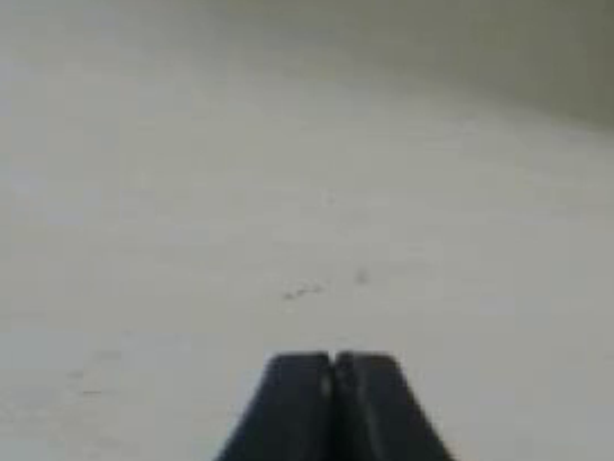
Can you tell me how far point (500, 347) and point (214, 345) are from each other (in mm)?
96

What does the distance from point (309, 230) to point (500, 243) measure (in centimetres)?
7.3

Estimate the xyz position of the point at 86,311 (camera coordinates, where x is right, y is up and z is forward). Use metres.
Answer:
(-0.072, -0.026, 0.369)

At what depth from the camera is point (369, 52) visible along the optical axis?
1.686 ft

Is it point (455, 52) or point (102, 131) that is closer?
point (102, 131)

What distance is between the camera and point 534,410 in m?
0.36

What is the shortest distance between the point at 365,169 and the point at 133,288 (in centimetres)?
11.4

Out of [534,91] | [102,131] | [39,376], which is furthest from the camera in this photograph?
[534,91]

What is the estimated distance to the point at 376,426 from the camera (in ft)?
0.33

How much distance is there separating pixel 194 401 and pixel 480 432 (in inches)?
3.48

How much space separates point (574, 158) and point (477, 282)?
0.10 meters

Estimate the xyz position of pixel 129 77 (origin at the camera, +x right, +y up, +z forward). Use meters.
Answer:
(-0.077, 0.066, 0.475)

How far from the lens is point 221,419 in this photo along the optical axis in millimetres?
341

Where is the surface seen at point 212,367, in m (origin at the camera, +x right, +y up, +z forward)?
(-0.030, -0.043, 0.356)

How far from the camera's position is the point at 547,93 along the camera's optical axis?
0.50 meters

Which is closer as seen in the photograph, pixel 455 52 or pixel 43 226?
pixel 43 226

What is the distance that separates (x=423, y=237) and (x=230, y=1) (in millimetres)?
185

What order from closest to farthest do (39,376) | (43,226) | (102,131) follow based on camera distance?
(39,376)
(43,226)
(102,131)

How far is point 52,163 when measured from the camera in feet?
1.40

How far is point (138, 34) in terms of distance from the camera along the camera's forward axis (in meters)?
0.50

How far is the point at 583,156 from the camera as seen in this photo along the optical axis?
1.535ft

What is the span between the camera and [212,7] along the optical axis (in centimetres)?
53.0

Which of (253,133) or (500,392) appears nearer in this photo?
(500,392)
